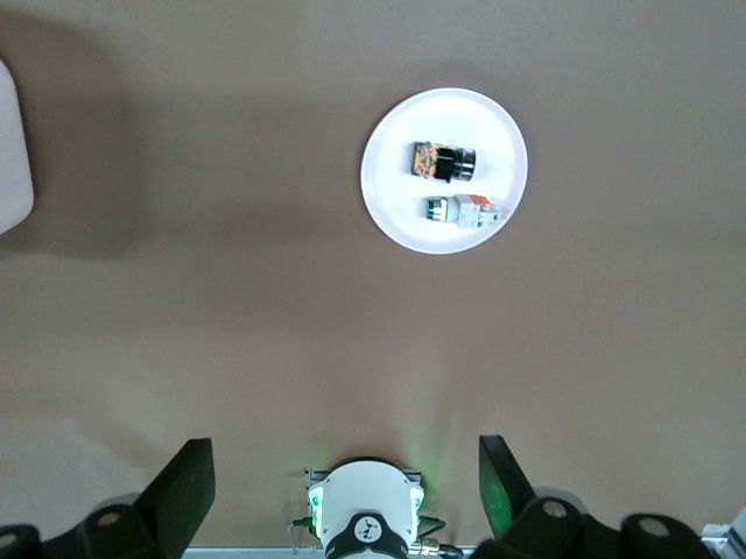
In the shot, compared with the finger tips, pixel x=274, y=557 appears lower.
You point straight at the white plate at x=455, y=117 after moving 9.9cm right and 19.7cm up.
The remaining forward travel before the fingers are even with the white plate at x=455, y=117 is 34.1cm.
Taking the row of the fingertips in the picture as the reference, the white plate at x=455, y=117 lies above it.
